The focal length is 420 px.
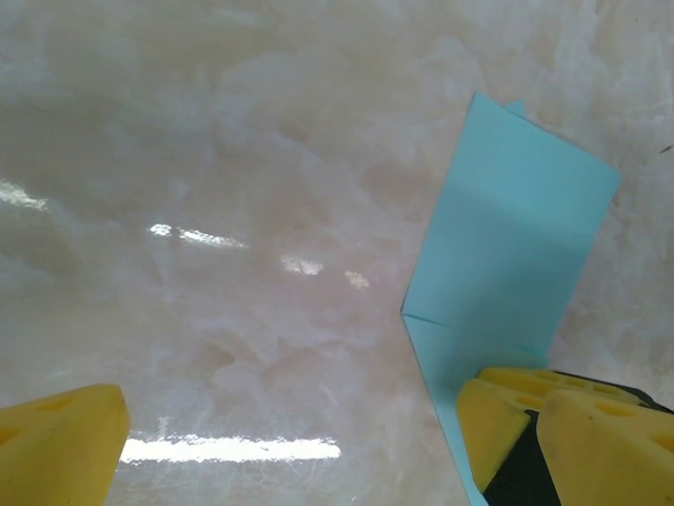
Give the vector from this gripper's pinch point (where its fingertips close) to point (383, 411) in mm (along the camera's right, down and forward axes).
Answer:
(22, 32, 83)

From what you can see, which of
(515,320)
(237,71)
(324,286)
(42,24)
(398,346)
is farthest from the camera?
(515,320)

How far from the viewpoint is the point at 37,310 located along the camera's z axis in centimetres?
11.5

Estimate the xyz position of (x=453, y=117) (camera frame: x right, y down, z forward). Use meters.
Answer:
(0.051, -0.058, 0.171)

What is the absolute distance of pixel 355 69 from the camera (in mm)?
148

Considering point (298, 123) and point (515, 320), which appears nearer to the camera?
point (298, 123)

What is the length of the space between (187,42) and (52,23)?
3.4cm

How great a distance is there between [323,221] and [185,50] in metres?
0.07

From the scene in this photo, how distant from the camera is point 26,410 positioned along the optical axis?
7.8 cm

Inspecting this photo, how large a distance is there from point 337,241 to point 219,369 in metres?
0.06

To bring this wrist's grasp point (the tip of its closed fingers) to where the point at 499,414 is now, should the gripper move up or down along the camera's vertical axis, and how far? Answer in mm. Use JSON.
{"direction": "down", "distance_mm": 23}

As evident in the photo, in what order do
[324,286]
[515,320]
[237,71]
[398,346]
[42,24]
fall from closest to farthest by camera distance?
[42,24] < [237,71] < [324,286] < [398,346] < [515,320]

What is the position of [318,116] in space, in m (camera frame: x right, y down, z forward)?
(-0.004, -0.049, 0.144)

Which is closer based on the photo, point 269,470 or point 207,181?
point 207,181

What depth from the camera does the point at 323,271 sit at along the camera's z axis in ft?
0.51

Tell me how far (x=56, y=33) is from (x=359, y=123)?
9.4 cm

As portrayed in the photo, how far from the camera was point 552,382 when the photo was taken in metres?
0.17

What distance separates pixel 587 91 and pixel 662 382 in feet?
0.71

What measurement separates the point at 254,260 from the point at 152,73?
64 millimetres

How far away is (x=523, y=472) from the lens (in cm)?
13.6

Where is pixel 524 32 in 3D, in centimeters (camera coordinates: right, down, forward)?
(8.7, -10.0, 18.2)

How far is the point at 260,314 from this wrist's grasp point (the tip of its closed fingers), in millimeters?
59

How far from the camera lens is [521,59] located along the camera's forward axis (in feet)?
0.60

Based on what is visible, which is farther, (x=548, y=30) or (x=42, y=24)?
(x=548, y=30)

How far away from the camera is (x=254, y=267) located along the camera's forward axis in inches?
5.57

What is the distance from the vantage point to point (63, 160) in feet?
0.37

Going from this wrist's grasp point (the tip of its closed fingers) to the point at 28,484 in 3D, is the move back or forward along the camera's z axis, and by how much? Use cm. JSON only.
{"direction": "back", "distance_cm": 2.8}
